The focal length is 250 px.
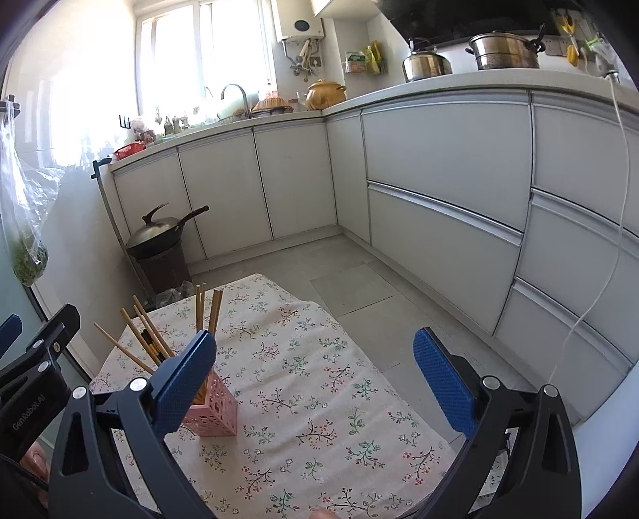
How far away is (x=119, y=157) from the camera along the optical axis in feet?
3.019

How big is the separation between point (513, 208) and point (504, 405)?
22.22 inches

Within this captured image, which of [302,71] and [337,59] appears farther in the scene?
[302,71]

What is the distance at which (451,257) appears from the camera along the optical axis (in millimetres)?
678

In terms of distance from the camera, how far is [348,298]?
3.255 feet

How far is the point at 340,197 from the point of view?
4.446 ft

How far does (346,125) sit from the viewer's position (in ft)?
3.328

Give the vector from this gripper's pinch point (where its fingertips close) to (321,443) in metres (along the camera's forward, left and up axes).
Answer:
(0.145, -0.007, -0.212)

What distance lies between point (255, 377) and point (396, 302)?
67.5cm

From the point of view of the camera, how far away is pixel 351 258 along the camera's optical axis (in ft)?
4.166

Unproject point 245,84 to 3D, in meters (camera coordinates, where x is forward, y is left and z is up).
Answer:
(1.434, 0.525, 1.350)

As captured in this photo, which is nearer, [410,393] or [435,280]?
[410,393]

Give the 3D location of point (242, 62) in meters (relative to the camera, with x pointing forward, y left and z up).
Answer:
(1.357, 0.565, 1.547)

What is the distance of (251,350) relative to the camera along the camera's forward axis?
1.485 feet

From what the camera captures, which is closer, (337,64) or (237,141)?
(237,141)

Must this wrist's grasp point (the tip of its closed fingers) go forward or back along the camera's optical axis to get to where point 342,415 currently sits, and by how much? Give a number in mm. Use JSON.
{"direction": "forward", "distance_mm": 180}

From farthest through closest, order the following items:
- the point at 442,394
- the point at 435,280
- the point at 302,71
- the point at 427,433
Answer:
1. the point at 302,71
2. the point at 435,280
3. the point at 427,433
4. the point at 442,394

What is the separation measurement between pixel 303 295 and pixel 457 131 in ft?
2.787

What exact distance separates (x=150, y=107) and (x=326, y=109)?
1384mm

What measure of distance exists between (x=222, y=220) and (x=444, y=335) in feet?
3.856

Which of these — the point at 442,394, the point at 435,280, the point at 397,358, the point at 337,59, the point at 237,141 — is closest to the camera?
the point at 442,394

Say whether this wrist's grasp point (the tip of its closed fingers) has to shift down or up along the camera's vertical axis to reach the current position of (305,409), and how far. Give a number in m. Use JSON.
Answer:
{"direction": "down", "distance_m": 0.185}

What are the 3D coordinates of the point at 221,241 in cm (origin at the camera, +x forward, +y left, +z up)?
(129.9, 52.5, 12.7)

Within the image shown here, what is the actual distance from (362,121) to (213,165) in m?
0.753

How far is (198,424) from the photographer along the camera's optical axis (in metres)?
0.264

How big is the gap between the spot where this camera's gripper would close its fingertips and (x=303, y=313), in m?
0.413

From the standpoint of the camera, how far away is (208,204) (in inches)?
46.55
